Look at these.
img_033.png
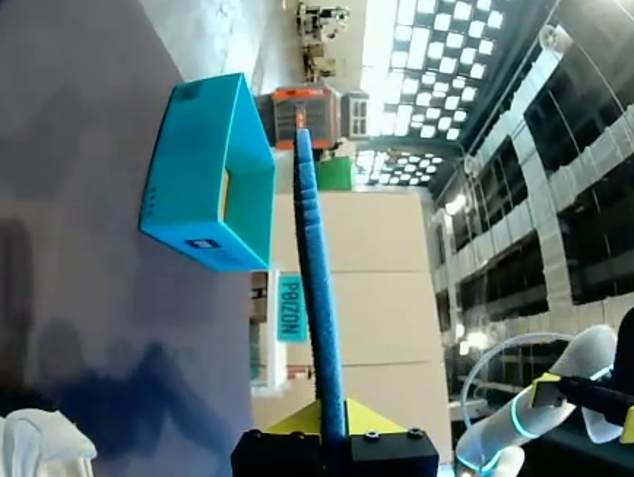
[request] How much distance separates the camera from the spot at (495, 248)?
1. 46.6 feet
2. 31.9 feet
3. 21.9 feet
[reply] 3
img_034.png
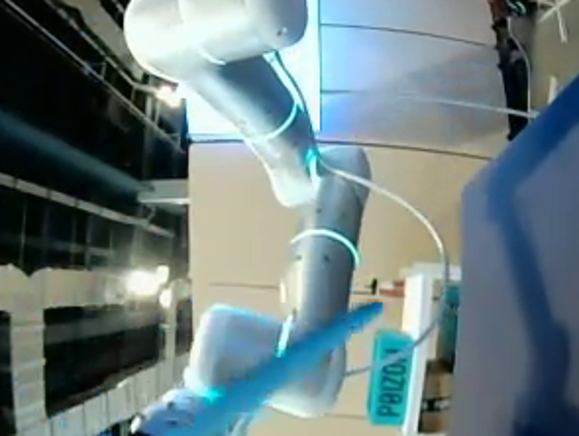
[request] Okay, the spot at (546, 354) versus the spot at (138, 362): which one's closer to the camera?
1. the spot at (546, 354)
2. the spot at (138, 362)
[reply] 1
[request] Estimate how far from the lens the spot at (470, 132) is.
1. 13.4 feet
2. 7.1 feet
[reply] 2
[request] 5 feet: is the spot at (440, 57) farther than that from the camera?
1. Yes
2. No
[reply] 1
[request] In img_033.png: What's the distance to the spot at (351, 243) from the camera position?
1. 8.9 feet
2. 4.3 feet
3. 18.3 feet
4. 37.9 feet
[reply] 1
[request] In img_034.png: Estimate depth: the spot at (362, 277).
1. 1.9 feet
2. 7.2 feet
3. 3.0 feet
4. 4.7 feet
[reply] 2
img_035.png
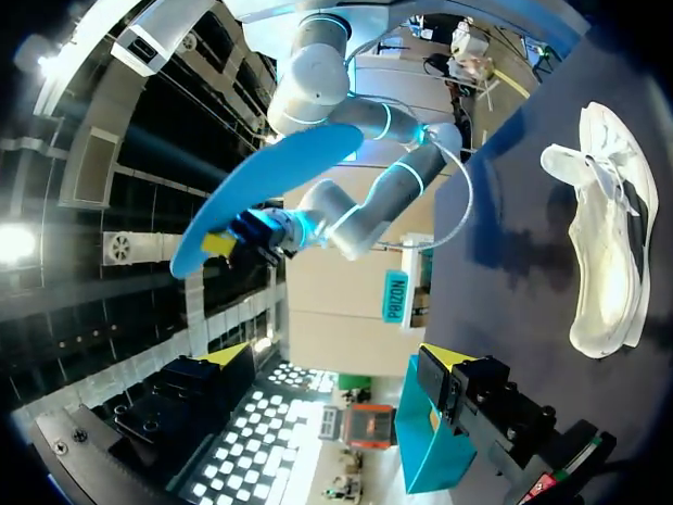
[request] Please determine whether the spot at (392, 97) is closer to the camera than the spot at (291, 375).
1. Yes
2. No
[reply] 1
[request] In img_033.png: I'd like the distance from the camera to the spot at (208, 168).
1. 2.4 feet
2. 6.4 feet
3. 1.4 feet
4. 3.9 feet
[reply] 3
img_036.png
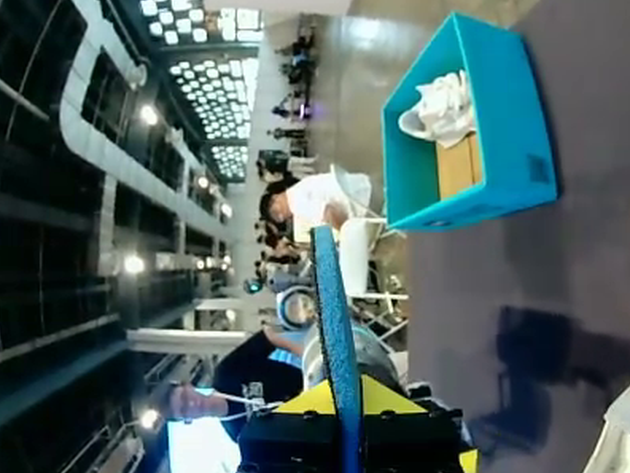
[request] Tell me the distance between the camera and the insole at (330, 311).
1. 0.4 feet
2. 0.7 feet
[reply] 1
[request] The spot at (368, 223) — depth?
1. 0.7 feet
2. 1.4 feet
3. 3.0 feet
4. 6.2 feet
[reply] 4
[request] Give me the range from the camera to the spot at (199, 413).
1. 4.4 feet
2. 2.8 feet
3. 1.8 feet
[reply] 1
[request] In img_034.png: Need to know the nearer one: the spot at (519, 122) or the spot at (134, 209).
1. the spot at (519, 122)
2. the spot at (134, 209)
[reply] 1
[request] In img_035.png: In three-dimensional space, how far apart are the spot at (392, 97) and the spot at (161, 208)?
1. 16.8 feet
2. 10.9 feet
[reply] 1
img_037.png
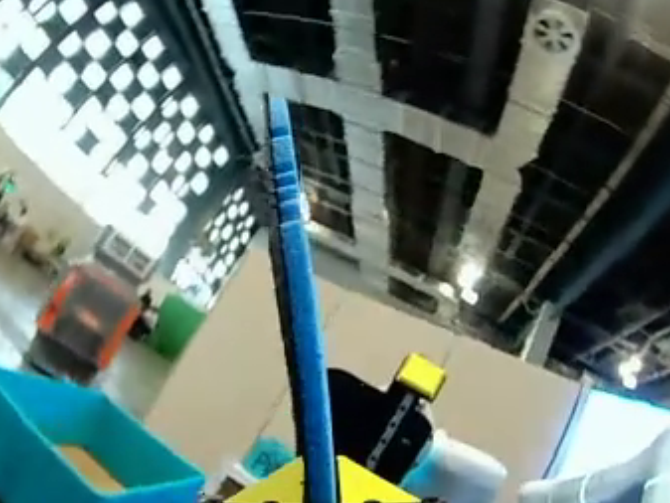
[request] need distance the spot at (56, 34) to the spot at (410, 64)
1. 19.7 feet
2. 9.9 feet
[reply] 1
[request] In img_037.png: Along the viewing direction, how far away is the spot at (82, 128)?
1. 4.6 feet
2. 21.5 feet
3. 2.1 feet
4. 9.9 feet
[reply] 2
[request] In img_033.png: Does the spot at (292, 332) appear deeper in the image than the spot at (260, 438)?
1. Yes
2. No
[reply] 1
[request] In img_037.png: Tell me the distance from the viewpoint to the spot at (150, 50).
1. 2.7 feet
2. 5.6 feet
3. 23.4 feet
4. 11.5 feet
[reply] 3
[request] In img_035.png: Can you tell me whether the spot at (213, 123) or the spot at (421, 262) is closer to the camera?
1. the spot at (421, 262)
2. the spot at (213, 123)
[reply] 1
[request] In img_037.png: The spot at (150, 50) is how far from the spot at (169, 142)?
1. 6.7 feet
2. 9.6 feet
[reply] 1
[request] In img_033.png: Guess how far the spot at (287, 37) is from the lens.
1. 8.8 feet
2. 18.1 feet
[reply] 2
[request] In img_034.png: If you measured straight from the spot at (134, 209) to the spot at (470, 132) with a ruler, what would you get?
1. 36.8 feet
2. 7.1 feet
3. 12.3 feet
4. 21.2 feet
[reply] 4
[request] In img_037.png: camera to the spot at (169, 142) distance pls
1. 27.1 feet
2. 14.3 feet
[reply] 1
